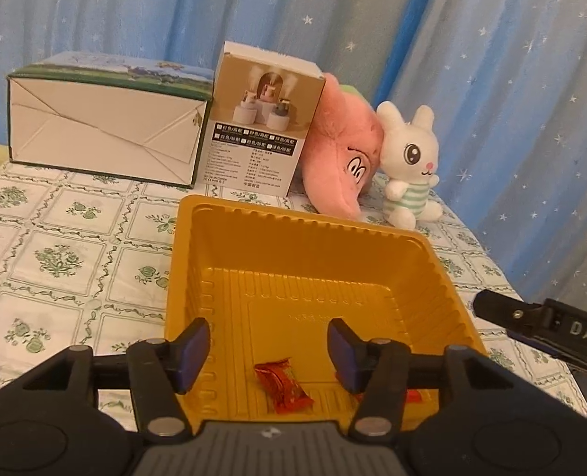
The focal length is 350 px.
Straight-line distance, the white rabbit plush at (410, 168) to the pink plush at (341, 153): 10.3 cm.
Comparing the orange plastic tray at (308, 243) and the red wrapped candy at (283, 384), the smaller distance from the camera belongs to the red wrapped candy.
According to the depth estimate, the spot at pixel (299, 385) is 26.9 cm from the camera.
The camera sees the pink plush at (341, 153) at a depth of 49.1 cm.
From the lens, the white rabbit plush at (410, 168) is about 48.8 cm away.
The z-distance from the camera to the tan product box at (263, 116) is 43.2 cm.
